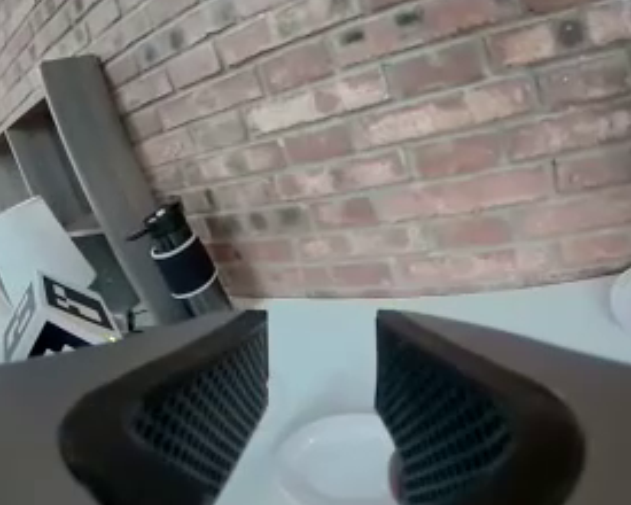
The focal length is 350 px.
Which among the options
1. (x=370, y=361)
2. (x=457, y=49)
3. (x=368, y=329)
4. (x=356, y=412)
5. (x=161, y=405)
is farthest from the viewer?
(x=368, y=329)

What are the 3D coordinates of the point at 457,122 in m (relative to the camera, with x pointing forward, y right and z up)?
(0.395, 0.181, 0.155)

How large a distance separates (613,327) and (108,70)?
93.1cm

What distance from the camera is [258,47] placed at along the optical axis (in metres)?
0.43

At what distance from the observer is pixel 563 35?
0.943 ft

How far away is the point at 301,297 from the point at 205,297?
179 mm

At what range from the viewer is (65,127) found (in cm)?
51.5

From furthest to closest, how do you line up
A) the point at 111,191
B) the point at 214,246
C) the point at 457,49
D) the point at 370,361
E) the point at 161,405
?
1. the point at 214,246
2. the point at 111,191
3. the point at 370,361
4. the point at 457,49
5. the point at 161,405

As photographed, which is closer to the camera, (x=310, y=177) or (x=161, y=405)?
(x=161, y=405)

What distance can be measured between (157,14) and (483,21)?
1.667ft

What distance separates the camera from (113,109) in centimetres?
60.3

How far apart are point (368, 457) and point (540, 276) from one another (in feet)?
1.11

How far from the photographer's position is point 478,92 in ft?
1.19

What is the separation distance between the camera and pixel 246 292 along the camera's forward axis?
2.457 feet

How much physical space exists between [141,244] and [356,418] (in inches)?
19.30

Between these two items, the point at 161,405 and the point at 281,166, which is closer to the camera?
the point at 161,405

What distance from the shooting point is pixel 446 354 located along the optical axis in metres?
0.08

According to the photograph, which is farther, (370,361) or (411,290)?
(411,290)

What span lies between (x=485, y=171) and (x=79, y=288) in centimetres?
46.2

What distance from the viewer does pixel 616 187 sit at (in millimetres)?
363

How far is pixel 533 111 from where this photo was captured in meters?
0.35

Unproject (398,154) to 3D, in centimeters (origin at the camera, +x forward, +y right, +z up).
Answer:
(45.1, 11.3, 12.9)

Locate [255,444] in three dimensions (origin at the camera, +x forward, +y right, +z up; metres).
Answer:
(0.465, -0.078, -0.259)
